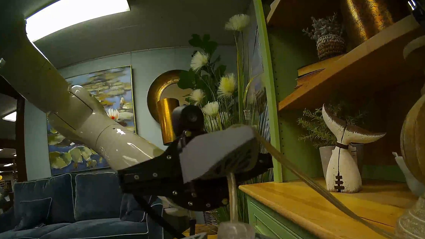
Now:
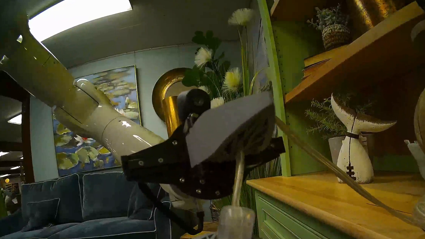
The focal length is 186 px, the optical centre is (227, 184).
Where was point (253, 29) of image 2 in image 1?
[250, 35]
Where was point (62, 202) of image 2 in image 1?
[54, 202]
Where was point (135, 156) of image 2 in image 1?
[131, 170]
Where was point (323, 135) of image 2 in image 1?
[315, 143]
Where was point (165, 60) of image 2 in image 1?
[161, 61]
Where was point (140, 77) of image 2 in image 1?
[136, 78]
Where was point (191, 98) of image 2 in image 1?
[185, 114]
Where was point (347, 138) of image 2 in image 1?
[337, 148]
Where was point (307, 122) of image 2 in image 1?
[299, 130]
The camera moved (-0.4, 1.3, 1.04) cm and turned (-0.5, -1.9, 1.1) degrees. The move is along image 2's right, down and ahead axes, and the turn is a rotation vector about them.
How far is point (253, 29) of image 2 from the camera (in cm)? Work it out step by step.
Match in image 1: (250, 35)
Lens distortion: too large to triangulate
Estimated depth ≈ 147.6 cm
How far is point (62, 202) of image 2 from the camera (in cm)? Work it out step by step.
Match in image 1: (54, 202)
Lens distortion: too large to triangulate
Estimated depth ≈ 171.0 cm
